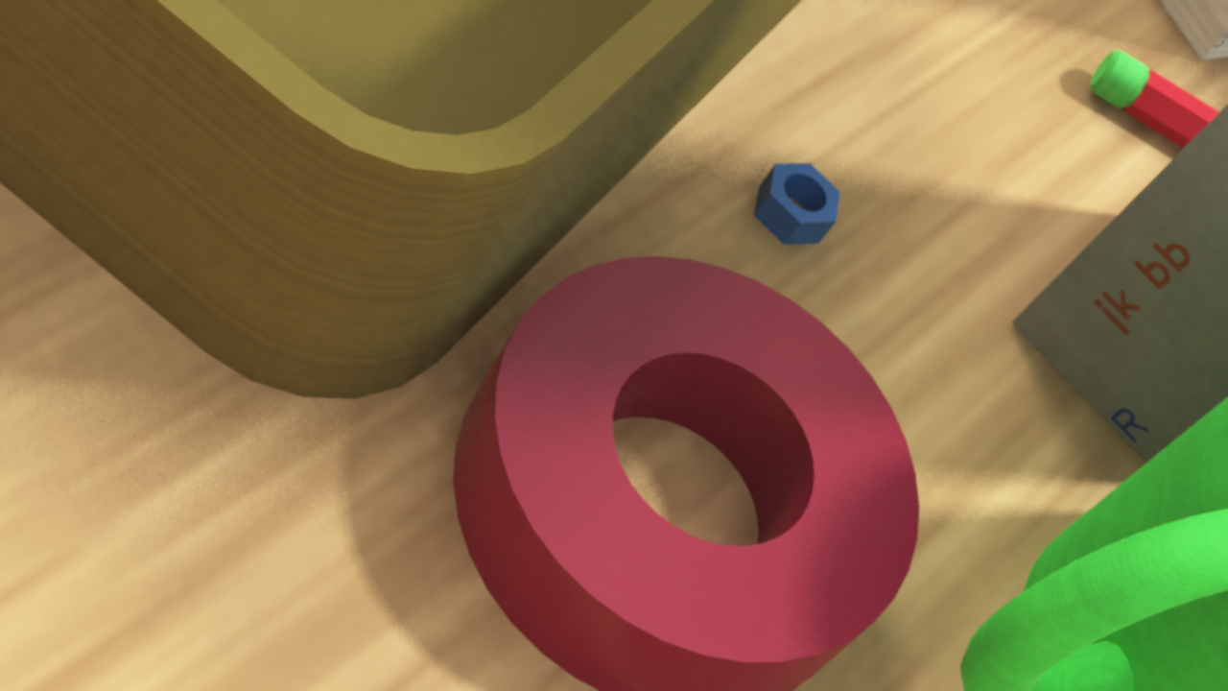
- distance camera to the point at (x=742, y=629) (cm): 24.5
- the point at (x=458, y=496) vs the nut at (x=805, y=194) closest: point at (x=458, y=496)
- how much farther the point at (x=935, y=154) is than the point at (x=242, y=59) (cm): 12.5
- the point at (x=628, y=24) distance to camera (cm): 24.9
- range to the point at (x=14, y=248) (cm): 25.6
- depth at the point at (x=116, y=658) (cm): 22.9
